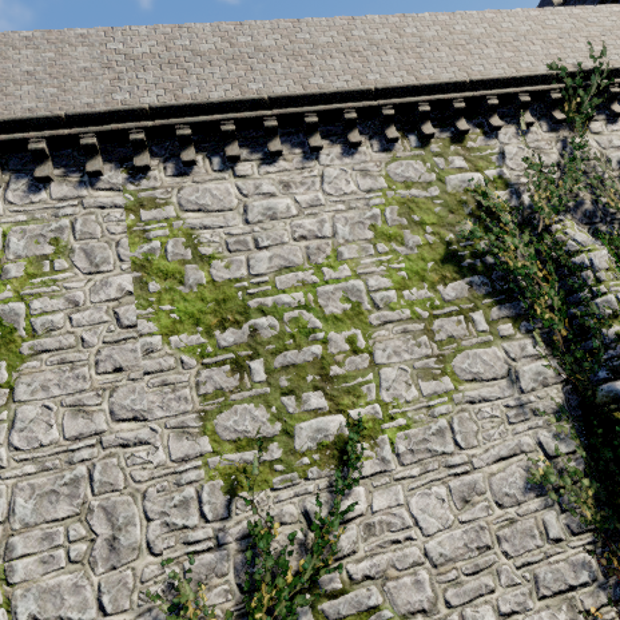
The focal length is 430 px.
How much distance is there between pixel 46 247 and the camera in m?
9.13

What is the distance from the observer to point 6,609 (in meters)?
7.30

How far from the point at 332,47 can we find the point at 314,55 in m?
0.57

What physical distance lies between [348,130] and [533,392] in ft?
24.8

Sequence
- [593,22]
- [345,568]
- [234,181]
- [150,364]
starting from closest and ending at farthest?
[345,568], [150,364], [234,181], [593,22]

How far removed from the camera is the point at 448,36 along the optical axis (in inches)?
446

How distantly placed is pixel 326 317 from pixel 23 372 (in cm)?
580

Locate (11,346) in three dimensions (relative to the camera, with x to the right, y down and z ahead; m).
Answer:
(-5.58, 0.67, 8.50)

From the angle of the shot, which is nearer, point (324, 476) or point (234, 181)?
point (324, 476)

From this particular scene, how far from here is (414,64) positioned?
35.8 ft

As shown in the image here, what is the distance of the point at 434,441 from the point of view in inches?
337

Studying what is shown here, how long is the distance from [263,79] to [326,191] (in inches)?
125

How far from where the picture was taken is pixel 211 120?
993 centimetres

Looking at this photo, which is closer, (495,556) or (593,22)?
(495,556)

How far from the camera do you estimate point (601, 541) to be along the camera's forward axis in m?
8.22

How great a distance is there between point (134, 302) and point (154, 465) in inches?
125

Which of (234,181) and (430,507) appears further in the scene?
(234,181)

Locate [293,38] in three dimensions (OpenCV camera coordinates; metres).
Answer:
(-0.40, -7.00, 10.80)

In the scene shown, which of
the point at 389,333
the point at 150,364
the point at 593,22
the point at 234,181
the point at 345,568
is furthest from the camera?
the point at 593,22

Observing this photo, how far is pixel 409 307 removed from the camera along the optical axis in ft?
30.8

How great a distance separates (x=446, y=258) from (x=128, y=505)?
812 cm

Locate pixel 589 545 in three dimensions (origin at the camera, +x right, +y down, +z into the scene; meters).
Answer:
(5.51, 4.62, 8.19)

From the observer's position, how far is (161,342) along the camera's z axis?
873 centimetres
